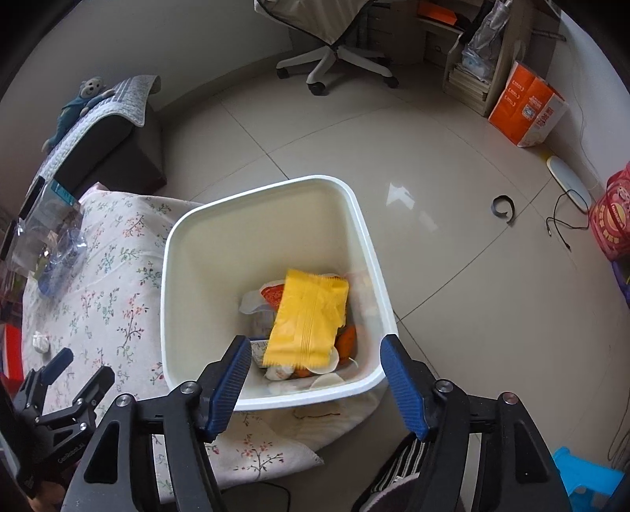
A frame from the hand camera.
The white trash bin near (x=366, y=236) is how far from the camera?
22.0 cm.
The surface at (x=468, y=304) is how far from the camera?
44.2 cm.
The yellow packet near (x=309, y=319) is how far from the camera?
32.3 cm.
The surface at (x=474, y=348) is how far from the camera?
40.8 cm.
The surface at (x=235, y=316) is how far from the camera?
37.5 cm.
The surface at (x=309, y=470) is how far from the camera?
36.2 cm.
